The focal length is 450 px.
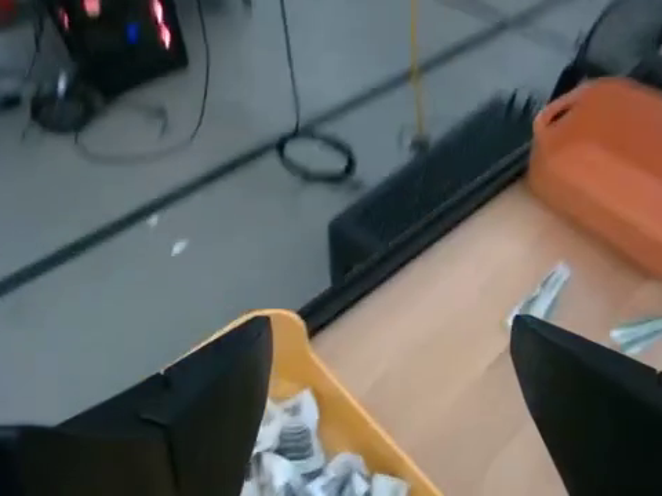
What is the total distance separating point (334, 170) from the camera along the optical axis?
1680mm

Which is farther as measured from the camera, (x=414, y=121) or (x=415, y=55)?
(x=415, y=55)

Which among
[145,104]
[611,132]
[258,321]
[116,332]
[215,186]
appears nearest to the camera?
[258,321]

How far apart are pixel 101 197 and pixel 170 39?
2.605ft

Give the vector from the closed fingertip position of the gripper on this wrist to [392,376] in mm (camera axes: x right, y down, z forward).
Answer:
(33, 80, 235)

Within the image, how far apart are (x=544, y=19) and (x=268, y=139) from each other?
5.669 feet

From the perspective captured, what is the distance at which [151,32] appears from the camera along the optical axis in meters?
1.874

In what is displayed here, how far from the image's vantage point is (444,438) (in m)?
0.314

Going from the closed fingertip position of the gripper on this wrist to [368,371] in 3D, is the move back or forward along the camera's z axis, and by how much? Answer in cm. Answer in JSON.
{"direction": "forward", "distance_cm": 23.8}

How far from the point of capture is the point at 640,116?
1.459 ft

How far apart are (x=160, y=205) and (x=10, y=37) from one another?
1.373 m

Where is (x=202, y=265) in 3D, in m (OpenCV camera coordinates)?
(-0.405, 0.055, 1.422)

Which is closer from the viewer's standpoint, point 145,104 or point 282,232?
point 282,232

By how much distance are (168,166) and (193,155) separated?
0.102m

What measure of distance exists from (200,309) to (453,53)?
1756mm

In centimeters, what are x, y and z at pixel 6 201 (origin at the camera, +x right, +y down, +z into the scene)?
(-114.9, -16.3, 161.2)

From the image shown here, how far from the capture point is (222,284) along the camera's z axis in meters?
1.373

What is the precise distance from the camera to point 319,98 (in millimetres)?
1973

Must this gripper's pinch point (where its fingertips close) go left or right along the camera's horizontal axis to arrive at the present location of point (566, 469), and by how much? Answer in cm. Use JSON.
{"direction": "right", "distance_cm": 3.0}

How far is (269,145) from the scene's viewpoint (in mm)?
1778

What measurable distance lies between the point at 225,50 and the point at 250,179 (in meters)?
0.940

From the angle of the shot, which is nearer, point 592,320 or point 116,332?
point 592,320

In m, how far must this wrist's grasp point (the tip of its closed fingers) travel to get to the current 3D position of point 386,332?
0.266

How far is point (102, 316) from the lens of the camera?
1.322 metres

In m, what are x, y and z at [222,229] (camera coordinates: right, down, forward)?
(-0.361, -0.062, 1.510)

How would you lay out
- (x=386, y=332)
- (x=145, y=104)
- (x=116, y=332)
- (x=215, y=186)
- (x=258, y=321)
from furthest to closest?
(x=145, y=104) → (x=215, y=186) → (x=116, y=332) → (x=386, y=332) → (x=258, y=321)

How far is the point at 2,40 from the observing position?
2129mm
